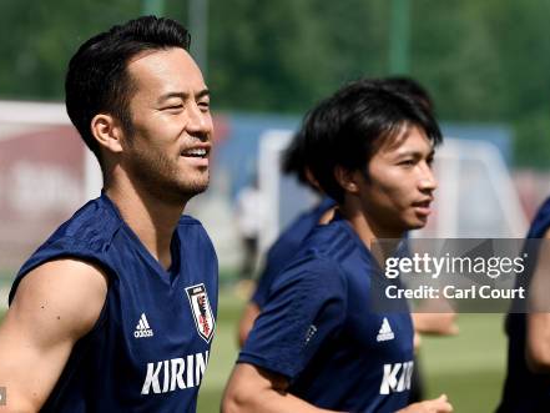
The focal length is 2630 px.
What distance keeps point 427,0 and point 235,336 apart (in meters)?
12.4

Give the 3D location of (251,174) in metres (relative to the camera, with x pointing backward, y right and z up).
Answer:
(-36.41, -0.33, 0.45)

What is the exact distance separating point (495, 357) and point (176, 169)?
63.8ft

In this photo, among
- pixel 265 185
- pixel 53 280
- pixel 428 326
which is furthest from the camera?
pixel 265 185

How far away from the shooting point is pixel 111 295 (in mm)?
6391

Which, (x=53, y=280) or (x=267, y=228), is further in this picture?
(x=267, y=228)

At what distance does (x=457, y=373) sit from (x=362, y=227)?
14.9 meters

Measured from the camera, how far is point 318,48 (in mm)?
36933

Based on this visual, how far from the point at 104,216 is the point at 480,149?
33.6 metres

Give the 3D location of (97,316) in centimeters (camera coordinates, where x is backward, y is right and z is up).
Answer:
(-624, -42, -26)

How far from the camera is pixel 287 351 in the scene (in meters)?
7.86

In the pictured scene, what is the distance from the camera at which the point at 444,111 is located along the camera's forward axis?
39101 millimetres

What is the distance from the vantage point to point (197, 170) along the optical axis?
6.78m

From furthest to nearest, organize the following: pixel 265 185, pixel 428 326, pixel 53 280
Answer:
1. pixel 265 185
2. pixel 428 326
3. pixel 53 280

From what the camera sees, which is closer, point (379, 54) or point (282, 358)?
point (282, 358)

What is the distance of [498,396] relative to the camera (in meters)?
20.7

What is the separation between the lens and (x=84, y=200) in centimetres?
3052

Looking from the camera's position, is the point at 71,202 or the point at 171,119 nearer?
the point at 171,119

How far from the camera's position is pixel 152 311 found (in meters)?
6.64

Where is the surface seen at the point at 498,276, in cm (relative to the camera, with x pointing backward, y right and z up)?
(-970, 82, -26)

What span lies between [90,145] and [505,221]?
1332 inches

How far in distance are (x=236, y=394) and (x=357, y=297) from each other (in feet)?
1.82

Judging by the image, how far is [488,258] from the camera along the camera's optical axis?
9703mm
